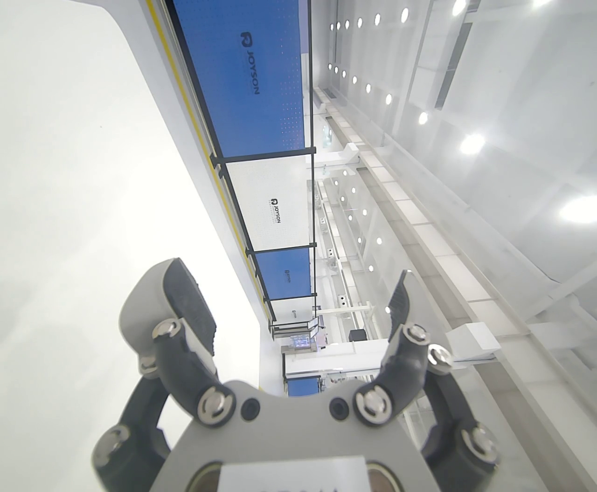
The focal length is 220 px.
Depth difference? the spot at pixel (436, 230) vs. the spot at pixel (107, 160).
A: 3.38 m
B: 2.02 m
A
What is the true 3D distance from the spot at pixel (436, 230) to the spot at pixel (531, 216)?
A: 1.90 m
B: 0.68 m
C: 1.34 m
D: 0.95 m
C
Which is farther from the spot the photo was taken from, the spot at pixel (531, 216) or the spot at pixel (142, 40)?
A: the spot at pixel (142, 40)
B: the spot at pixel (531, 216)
B
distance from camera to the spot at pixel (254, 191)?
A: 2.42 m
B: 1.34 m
A
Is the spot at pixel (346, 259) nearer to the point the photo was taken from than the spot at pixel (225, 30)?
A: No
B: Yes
A
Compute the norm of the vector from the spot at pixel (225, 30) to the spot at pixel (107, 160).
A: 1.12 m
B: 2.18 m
B
